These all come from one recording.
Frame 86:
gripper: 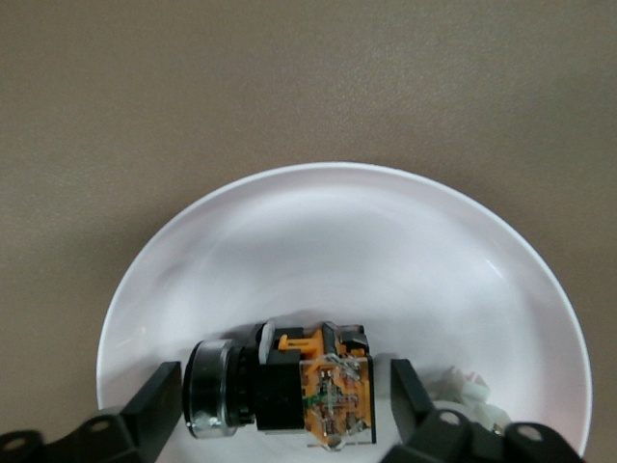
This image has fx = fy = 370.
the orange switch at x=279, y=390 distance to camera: 0.135 m
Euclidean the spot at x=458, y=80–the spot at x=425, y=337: 0.098 m
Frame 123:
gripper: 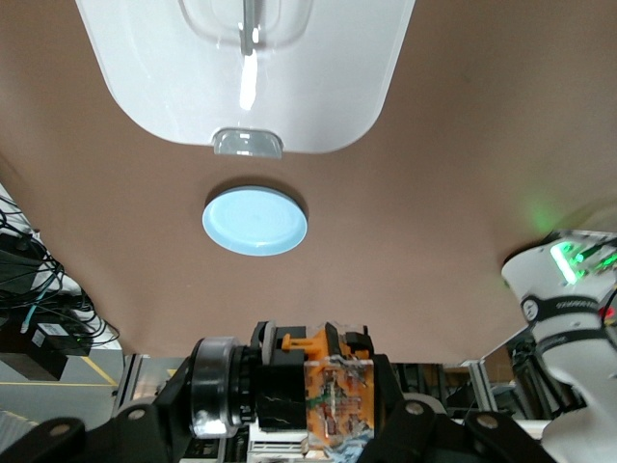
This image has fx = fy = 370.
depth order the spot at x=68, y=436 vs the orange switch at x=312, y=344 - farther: The orange switch at x=312, y=344
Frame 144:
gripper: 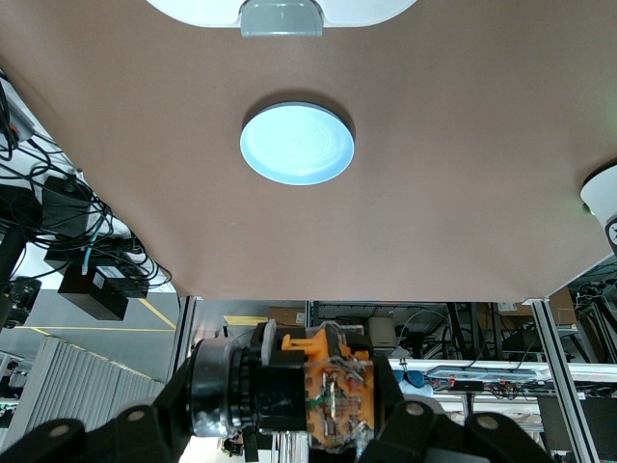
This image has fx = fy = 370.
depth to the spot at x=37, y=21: 0.450 m
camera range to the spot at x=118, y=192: 0.752 m
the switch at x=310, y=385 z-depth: 0.133 m
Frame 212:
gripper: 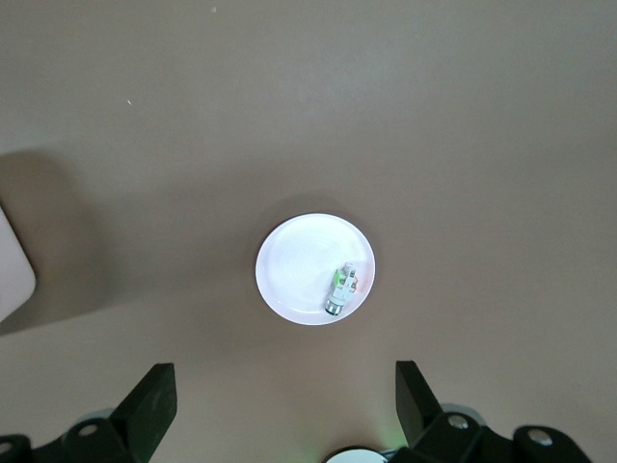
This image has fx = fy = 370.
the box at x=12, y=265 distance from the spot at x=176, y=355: 0.269 m
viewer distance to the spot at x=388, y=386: 0.664 m
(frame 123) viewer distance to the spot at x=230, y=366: 0.136 m
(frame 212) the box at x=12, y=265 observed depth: 0.505 m
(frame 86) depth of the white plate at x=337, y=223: 0.140 m
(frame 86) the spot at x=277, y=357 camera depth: 0.139 m
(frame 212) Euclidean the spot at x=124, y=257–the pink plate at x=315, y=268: 0.293 m
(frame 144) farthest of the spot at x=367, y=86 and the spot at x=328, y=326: The spot at x=367, y=86
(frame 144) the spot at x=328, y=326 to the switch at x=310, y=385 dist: 0.026 m
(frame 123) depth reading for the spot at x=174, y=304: 0.939 m
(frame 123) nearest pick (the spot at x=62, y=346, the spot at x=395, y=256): The spot at x=395, y=256
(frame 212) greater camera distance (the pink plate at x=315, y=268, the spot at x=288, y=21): The pink plate at x=315, y=268
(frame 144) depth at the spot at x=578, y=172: 0.668 m
